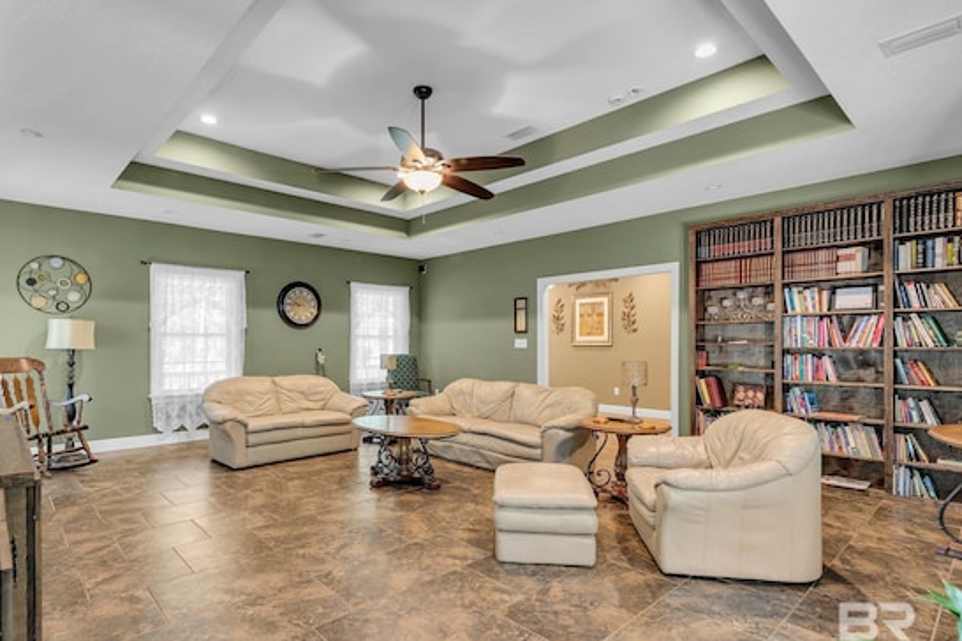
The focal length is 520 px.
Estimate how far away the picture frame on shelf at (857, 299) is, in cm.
440.6
